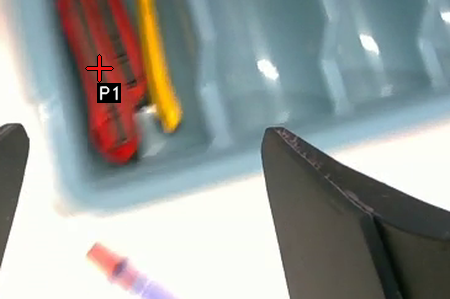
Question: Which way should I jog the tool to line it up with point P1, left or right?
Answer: Left.

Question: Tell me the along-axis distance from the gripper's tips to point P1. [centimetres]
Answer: 16.7 centimeters.

